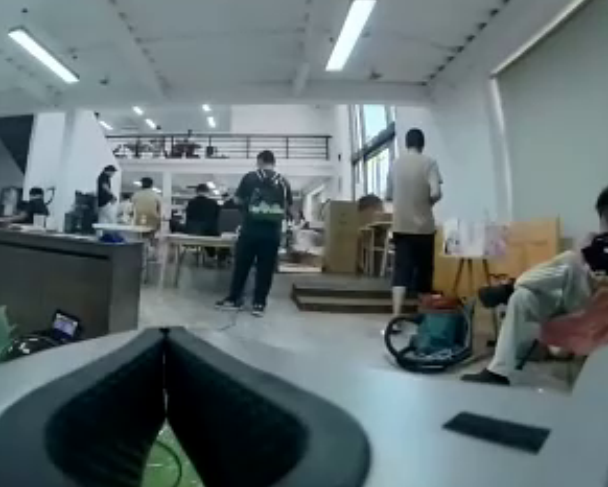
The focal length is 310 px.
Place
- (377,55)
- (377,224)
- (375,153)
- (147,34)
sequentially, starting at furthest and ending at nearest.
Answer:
(375,153) → (377,224) → (377,55) → (147,34)

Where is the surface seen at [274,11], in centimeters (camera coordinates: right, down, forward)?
(-10.2, -212.4, 253.3)

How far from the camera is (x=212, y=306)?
11.180ft

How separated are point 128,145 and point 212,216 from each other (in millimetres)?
2363

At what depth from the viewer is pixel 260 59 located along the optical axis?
3.425m

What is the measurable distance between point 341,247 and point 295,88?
2436mm

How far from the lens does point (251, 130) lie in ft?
20.606

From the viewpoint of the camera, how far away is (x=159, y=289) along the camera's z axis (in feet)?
12.381

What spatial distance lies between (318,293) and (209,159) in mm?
3268

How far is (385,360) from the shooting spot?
239.2 cm

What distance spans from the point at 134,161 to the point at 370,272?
173.29 inches

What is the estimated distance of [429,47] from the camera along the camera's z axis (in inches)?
134.32

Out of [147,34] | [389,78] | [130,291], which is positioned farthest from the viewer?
[389,78]

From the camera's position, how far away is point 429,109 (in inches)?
180.22

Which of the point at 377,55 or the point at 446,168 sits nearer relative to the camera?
the point at 377,55

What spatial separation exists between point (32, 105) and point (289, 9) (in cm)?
403.2

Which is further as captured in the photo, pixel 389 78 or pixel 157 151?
pixel 157 151

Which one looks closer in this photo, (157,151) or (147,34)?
(147,34)

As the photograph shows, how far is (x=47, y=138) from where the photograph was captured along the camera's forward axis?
3493mm

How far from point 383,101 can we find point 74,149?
4591 millimetres

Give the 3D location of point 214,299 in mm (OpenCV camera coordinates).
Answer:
(-1007, 688, 3690)

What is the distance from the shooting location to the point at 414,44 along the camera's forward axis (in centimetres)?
335.9

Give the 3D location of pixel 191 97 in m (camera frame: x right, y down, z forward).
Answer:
(-1.451, -2.031, 3.896)
